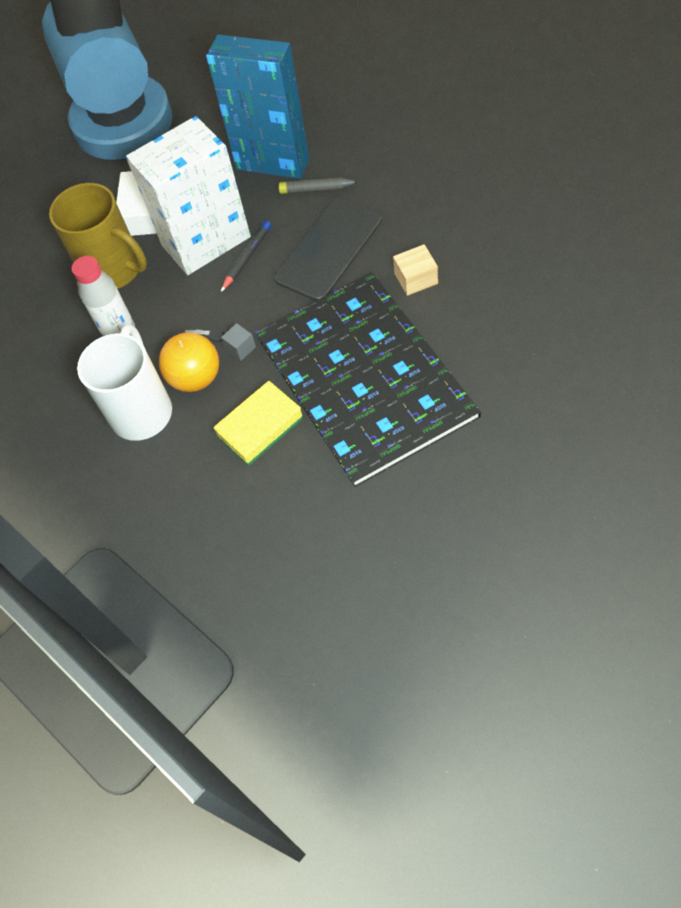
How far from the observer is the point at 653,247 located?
1.105 m

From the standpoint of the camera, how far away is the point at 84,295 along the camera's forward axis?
3.417 ft

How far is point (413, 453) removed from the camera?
3.289ft

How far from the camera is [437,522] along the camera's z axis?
962 millimetres

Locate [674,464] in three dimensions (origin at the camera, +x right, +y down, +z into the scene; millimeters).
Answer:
(357, 11, 966)

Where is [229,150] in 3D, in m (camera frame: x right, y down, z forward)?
(-0.155, -0.422, 1.258)

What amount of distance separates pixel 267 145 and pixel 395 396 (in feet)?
1.325

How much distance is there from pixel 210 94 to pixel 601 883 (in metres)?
1.122

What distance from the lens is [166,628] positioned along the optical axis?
92.5 centimetres

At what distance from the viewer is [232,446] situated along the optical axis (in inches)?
39.65

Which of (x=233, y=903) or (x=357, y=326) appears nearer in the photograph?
(x=233, y=903)

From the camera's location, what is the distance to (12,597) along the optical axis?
1.563ft

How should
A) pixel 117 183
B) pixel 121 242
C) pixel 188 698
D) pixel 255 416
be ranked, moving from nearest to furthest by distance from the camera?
pixel 188 698 → pixel 255 416 → pixel 121 242 → pixel 117 183

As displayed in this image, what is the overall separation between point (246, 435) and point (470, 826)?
0.461 m

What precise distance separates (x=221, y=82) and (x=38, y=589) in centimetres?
70.2

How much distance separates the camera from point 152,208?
1.096 meters

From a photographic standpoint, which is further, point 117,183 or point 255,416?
point 117,183
